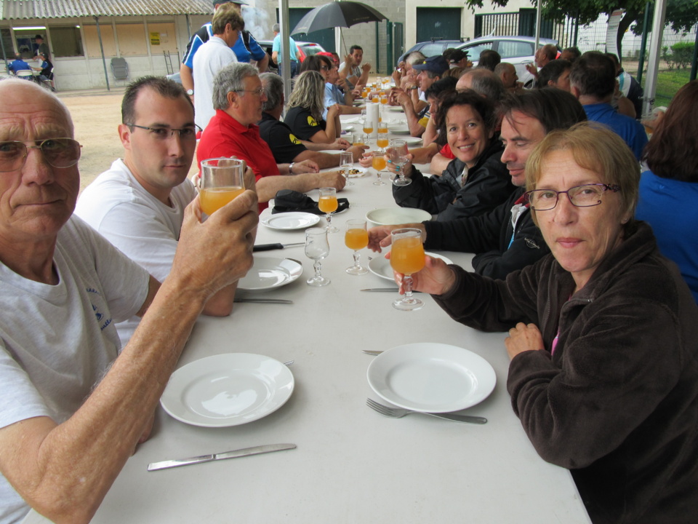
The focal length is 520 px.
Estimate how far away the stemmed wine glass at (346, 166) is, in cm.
398.6
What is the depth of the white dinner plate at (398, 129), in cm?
609.8
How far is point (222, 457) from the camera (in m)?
1.10
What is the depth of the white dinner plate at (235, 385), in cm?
132.3
